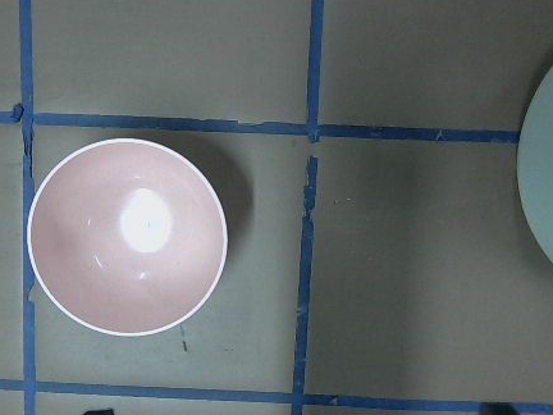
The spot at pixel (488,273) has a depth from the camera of 52 centimetres.
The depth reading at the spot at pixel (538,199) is 46 centimetres.
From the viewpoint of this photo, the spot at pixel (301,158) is 50 centimetres away.
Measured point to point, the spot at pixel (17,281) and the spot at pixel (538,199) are 43 centimetres apart.
